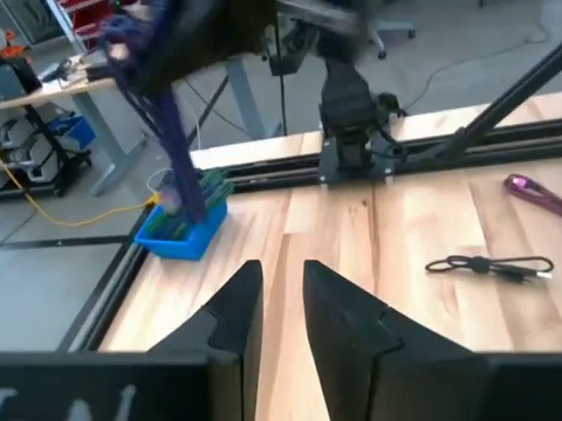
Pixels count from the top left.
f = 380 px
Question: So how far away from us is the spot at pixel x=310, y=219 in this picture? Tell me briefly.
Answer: That's 0.62m.

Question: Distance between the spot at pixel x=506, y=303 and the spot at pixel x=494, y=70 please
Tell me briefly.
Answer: 2.50m or so.

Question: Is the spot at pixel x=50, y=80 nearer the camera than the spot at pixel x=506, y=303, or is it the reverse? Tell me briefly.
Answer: I'd say the spot at pixel x=506, y=303.

